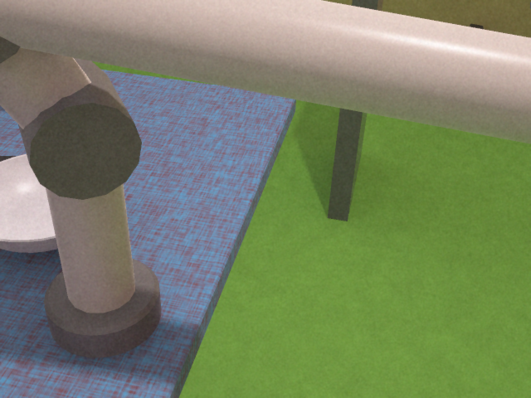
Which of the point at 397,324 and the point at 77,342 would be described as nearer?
the point at 77,342

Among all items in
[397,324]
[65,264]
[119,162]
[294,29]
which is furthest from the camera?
[397,324]

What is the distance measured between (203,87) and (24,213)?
35.7 centimetres

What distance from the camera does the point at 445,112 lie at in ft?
1.113

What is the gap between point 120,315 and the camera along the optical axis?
0.520 metres

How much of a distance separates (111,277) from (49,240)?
112 millimetres

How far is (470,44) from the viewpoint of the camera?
331 mm

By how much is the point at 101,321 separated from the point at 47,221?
0.189 m

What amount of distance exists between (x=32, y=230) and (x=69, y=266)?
0.173 m

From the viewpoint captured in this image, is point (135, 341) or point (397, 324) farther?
point (397, 324)

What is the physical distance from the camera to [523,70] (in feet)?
1.071

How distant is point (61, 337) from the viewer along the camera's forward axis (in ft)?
1.709

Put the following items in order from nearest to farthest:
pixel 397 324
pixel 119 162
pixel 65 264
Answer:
1. pixel 119 162
2. pixel 65 264
3. pixel 397 324

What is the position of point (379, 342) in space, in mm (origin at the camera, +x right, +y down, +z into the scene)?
(317, 400, 1778)

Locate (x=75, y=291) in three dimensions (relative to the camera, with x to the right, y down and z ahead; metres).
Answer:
(-0.152, 0.074, 0.512)

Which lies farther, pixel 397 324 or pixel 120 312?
pixel 397 324

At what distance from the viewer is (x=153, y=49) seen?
34.3 cm

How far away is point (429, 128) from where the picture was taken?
108.81 inches

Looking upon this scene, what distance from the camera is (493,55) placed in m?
0.328

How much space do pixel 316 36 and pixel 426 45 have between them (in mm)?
56

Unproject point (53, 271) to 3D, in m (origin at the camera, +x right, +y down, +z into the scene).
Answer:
(-0.202, 0.069, 0.610)

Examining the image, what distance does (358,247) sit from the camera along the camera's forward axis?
6.913 ft

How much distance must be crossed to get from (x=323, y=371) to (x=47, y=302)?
1265mm
